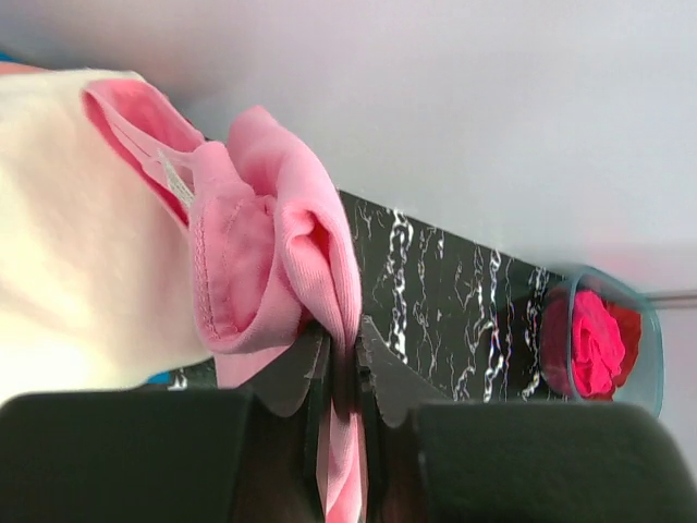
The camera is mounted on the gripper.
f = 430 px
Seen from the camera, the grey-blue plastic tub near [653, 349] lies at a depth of 88cm.
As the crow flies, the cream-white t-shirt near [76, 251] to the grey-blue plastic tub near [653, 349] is 103cm.
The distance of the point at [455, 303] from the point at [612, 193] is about 26cm.
